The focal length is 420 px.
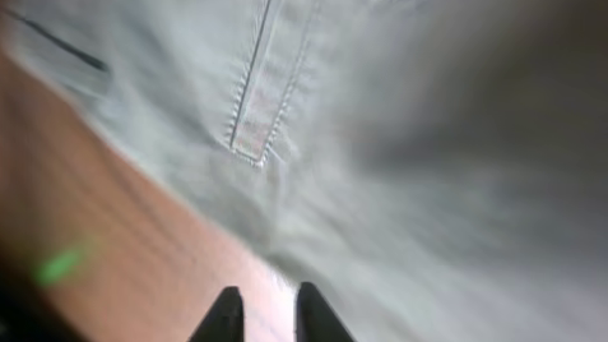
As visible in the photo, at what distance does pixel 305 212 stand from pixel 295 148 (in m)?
0.025

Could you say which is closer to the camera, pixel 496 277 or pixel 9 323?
pixel 496 277

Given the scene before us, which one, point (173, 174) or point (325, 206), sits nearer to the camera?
point (325, 206)

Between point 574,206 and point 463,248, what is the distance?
0.033m

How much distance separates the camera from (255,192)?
0.528 feet

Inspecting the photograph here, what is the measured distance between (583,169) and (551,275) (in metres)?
0.034

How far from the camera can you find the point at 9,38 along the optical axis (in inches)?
7.21

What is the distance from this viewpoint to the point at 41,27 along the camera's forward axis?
0.173 meters

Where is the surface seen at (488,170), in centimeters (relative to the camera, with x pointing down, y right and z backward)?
(0.0, 5.4, -12.6)

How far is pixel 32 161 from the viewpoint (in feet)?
0.688

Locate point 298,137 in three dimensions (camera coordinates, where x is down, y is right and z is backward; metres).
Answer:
(-0.012, -0.002, -0.145)

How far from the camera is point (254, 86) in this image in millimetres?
144

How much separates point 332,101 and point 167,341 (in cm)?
16.4

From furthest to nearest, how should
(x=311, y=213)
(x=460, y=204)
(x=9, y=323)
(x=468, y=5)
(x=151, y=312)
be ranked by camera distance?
(x=9, y=323)
(x=151, y=312)
(x=311, y=213)
(x=460, y=204)
(x=468, y=5)

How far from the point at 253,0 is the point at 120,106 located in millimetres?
78

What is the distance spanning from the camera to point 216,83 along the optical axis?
0.491ft

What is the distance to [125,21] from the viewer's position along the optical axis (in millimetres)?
155

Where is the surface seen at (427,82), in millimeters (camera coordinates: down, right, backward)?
(-26, 36, -123)

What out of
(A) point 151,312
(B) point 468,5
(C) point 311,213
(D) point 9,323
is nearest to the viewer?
(B) point 468,5

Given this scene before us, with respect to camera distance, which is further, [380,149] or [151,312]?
[151,312]

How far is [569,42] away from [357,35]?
0.054 metres

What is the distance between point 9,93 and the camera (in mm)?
197

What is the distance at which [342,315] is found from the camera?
166 millimetres
